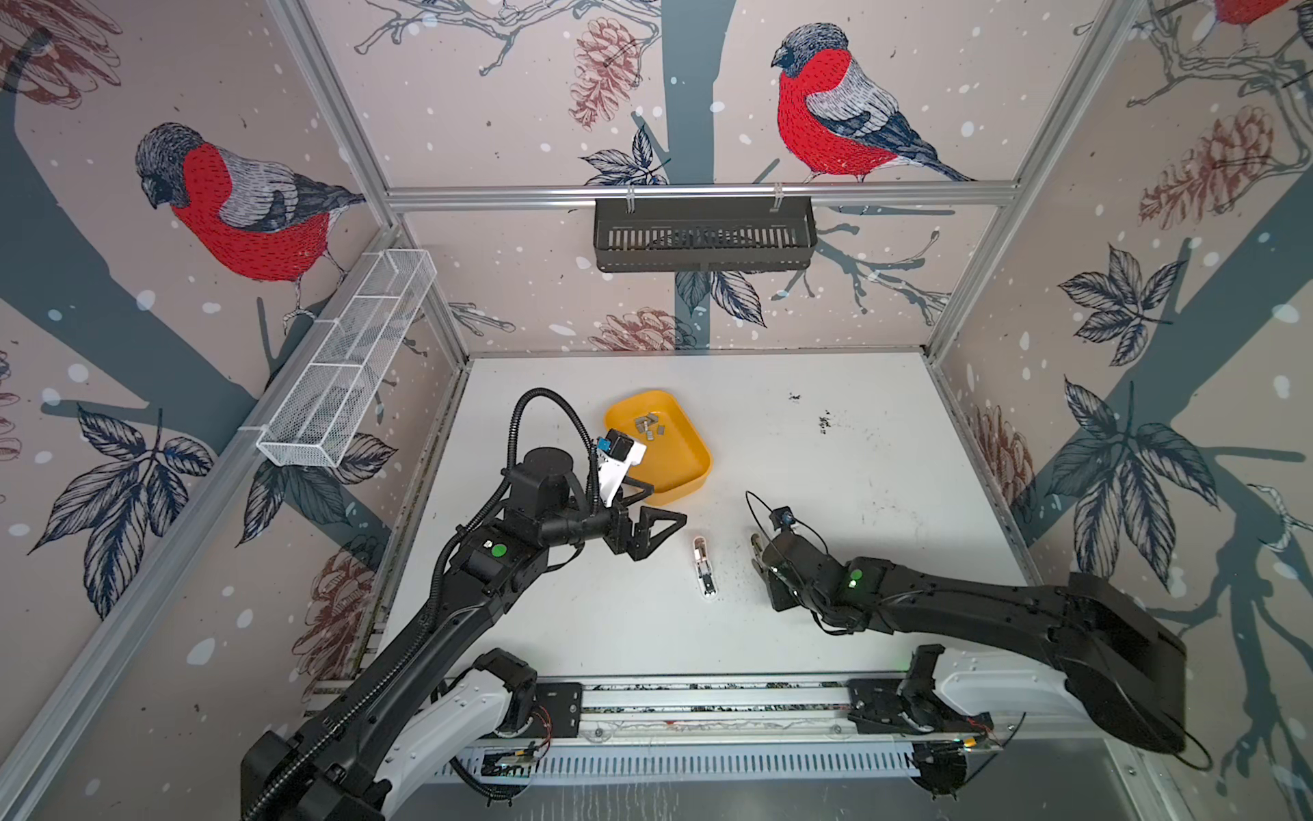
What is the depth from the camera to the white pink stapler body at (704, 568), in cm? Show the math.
Edges: (695, 538), (713, 597)
Real size ≈ 10.3 cm
Apparent size = √((713 − 695)² + (597 − 538)²) = 62 px
Focal length ≈ 500 px
Depth = focal length × real size / apparent size = 500 × 10.3 / 62 = 83.1 cm
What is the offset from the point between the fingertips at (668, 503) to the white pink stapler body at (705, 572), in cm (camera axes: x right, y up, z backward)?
6.3, -15.4, -16.1
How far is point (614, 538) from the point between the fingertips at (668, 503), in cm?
10.6
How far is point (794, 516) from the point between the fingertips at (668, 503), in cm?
21.5
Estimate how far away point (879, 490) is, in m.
0.991
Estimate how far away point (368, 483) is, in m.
0.926
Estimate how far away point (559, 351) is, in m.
1.273
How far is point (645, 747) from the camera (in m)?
0.719
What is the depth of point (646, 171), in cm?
94.7
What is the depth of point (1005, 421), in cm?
100.2
